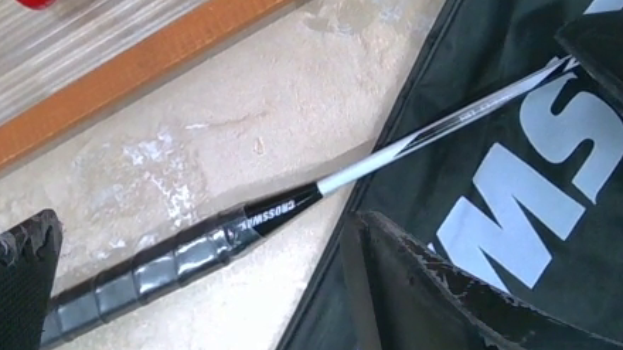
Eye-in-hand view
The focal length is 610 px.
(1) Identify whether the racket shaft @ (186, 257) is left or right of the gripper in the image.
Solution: Left
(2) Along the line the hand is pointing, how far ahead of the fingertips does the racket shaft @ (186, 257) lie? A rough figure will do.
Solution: 70 mm
